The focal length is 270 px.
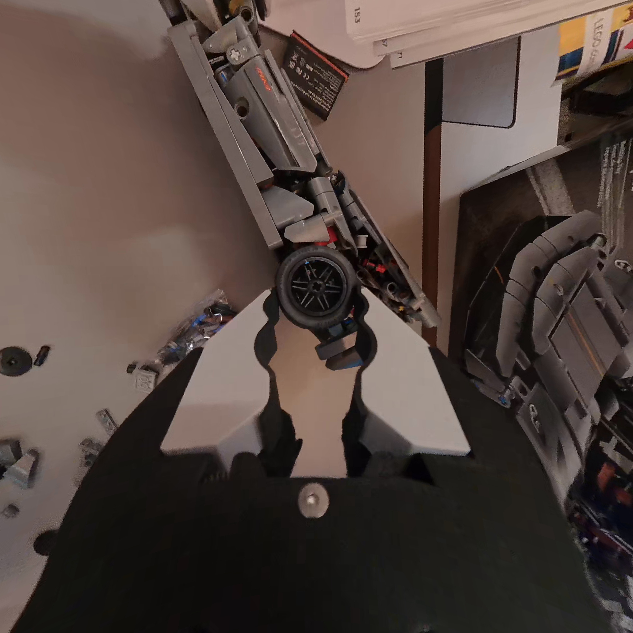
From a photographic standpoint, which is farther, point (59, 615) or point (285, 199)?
point (285, 199)

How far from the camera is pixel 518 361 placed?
0.23 meters

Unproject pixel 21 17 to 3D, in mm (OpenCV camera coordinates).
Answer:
(-208, -211, 187)

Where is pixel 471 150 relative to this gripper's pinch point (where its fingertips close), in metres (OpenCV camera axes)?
(0.169, -0.166, 0.137)

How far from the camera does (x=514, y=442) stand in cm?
6.3

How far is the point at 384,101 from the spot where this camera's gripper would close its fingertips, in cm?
23.1

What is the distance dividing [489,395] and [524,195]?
0.18 metres

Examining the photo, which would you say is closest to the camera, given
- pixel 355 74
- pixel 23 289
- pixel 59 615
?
pixel 59 615

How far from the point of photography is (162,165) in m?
0.22

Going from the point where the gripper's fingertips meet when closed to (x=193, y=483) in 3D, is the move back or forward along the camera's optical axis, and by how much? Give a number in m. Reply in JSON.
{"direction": "back", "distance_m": 0.098}

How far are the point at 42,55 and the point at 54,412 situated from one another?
0.28 m

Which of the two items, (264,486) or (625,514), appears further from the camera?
(625,514)

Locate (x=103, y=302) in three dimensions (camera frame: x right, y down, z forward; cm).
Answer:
(-18.0, -1.2, 22.5)

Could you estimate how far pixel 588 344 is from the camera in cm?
18.2

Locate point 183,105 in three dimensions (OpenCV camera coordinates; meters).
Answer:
(-0.110, -0.174, 0.219)

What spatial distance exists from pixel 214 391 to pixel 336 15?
331 millimetres

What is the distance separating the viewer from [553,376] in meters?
0.20

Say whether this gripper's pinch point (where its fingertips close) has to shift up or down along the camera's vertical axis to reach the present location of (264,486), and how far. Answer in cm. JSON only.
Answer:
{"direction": "down", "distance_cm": 4.7}

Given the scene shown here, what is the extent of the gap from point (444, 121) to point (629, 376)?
273mm

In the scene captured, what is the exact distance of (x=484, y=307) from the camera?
0.871 ft

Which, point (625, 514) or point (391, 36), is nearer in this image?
point (391, 36)

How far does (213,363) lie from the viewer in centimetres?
8.4

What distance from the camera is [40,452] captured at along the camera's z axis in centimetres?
22.8

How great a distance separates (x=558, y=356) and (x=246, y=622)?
0.25 m

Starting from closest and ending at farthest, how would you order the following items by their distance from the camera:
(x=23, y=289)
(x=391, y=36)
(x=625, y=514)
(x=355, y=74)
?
1. (x=391, y=36)
2. (x=625, y=514)
3. (x=23, y=289)
4. (x=355, y=74)

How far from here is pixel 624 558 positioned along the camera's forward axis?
0.17 m

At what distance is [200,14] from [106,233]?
0.554 feet
